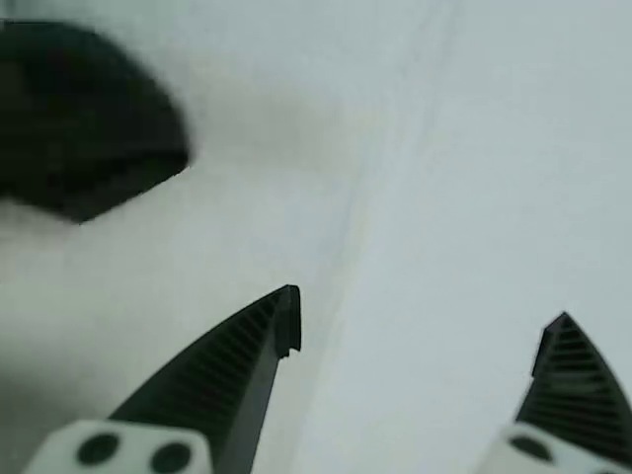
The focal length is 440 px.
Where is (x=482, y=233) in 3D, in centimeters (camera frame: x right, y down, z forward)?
(7.4, -0.2, 21.1)

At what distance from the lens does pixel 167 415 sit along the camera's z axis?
82 millimetres

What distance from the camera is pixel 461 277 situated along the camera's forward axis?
214mm

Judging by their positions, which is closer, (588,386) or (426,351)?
(588,386)

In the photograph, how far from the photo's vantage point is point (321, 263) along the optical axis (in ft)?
0.67

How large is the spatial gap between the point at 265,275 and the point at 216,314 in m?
0.03

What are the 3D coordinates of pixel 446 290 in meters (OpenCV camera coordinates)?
(0.059, 0.026, 0.214)

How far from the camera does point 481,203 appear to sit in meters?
0.21

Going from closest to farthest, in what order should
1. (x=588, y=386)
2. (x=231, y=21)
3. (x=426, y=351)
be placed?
(x=588, y=386), (x=231, y=21), (x=426, y=351)

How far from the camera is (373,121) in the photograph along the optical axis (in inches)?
7.69

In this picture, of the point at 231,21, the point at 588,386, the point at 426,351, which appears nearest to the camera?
the point at 588,386

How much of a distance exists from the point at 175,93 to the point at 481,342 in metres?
0.18

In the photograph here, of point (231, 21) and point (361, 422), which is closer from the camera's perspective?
point (231, 21)

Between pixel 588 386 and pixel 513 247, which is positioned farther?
pixel 513 247

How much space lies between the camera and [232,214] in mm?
196

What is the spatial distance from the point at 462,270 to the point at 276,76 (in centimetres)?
12.3

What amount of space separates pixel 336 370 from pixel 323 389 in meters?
0.01

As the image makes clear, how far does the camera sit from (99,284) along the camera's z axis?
19.4cm

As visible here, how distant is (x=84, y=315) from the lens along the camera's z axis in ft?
0.64

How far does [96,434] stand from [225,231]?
0.421 ft

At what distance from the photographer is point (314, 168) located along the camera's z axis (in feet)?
0.64

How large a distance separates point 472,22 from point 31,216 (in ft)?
0.67

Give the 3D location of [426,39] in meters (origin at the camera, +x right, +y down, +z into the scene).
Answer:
(0.043, -0.085, 0.192)
